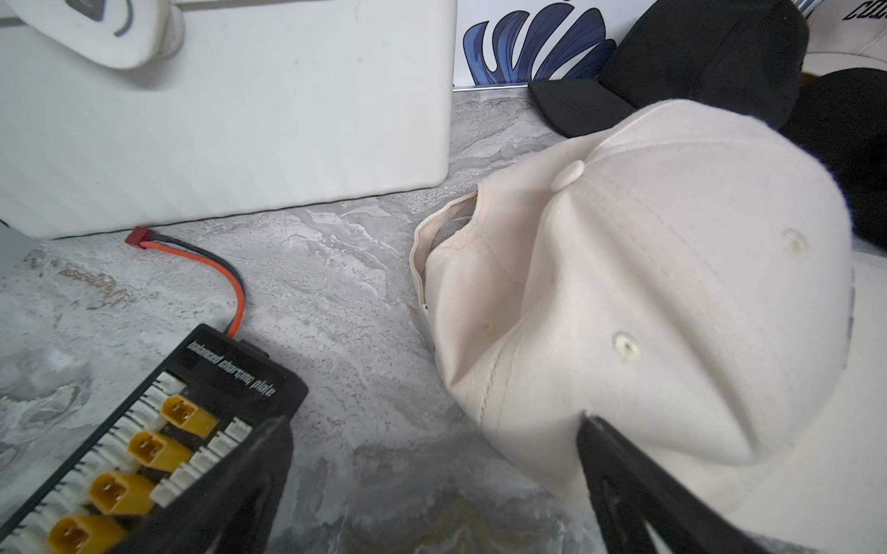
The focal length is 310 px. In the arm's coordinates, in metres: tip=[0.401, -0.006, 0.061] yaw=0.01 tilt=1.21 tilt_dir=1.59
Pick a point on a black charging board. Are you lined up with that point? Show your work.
Black charging board: at (158, 432)
Where the gripper would land if lowered straight down: (439, 474)
Gap right in the image: about -0.120 m
Gap up in the image: about 0.011 m
Image right, in the arm's axes = (cos(yaw), sin(yaw)) = (cos(0.01), sin(0.01)) = (1.000, 0.010)
Image up, in the arm's axes = (-sin(yaw), cos(yaw)) = (-0.010, 1.000)
Move = gap right * image right + gap up * image up = -0.120 * (1.000, 0.010) + 0.011 * (-0.010, 1.000) = (-0.120, 0.010) m
New position = tip + move = (0.401, -0.006) + (-0.120, 0.010) = (0.281, 0.004) m
Length of the move = sqrt((-0.120)^2 + 0.010^2) = 0.120 m
Lined up (within 0.02 m)? 0.120 >= 0.02, so no
